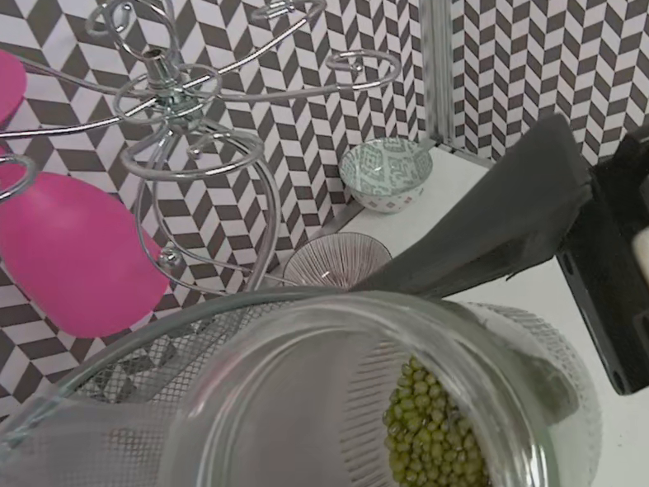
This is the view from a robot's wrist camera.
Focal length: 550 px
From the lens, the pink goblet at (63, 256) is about 0.39 meters away.
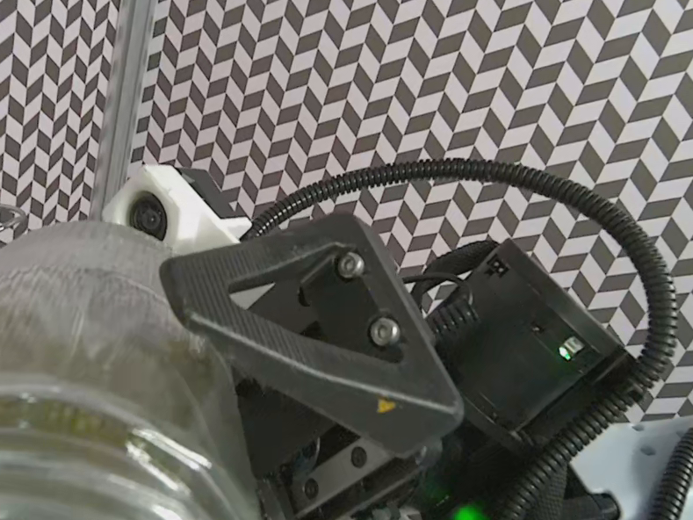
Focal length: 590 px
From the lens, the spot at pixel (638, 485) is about 0.28 meters away.
